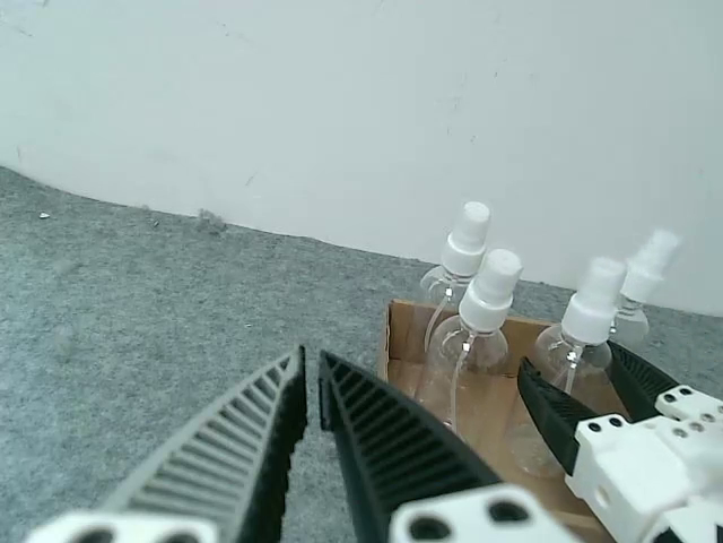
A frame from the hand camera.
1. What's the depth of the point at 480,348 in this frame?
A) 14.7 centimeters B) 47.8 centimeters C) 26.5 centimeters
C
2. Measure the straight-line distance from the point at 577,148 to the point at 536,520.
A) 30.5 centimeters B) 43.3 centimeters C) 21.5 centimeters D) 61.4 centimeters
B
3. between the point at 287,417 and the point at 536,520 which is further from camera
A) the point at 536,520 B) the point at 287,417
B
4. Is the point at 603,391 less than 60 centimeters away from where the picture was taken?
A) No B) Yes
B
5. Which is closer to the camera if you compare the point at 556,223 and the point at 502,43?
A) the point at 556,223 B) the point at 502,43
B
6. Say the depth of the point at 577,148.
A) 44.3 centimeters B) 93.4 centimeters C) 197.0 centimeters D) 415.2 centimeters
A
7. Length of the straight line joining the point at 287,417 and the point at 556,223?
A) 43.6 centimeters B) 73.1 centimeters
A
